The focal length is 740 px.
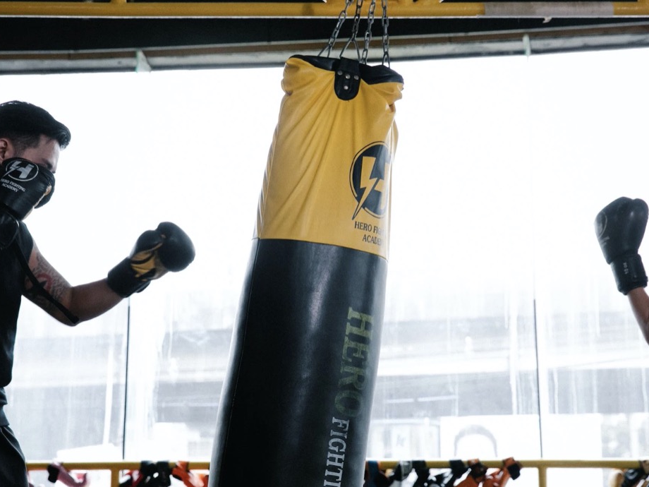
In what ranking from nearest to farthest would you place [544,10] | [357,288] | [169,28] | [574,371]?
[357,288] → [544,10] → [574,371] → [169,28]

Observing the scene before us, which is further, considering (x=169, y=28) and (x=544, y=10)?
(x=169, y=28)

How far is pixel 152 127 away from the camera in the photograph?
4.83 m

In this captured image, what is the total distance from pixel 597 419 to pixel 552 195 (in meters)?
1.33

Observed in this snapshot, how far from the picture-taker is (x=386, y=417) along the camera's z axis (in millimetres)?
4421

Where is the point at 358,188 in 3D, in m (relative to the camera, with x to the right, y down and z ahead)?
(0.10, -0.15, 2.04)

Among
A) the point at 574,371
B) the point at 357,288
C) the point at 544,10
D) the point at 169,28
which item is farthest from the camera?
the point at 169,28

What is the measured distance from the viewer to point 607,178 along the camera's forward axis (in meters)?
4.31

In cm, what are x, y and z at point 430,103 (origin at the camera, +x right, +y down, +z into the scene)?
(67, -88, 463)

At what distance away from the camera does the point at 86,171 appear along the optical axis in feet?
16.0

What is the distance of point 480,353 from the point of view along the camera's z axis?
14.4 ft

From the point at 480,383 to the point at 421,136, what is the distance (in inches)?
61.0

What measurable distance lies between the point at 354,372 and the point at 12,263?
101 cm

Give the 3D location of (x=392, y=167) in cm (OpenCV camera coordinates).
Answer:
(20, -23, 220)

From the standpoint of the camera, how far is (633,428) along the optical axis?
4.18 meters

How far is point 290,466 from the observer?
1810mm

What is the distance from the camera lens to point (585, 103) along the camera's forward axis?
4461 mm

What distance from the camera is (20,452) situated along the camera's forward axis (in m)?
2.00

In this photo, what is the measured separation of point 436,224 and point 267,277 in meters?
2.63

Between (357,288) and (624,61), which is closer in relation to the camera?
(357,288)

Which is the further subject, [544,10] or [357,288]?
[544,10]

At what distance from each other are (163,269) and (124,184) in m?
2.49

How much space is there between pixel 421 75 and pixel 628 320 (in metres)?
1.99
